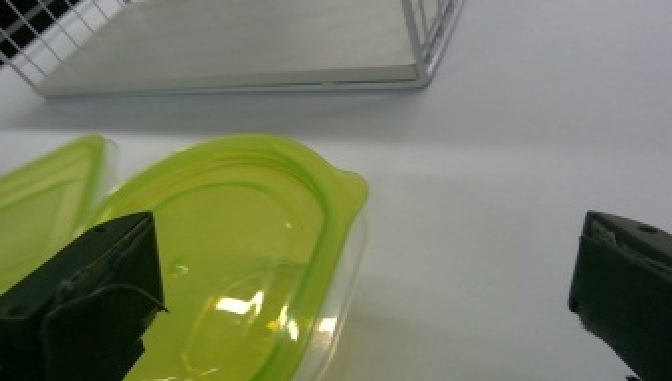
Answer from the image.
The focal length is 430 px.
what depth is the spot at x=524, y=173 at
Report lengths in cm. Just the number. 17.9
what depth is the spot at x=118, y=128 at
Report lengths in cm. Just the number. 32.8
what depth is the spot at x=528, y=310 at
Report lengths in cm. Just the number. 14.3
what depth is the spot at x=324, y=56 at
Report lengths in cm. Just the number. 26.2
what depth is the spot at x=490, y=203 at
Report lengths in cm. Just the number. 17.5
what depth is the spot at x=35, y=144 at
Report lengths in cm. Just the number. 36.3
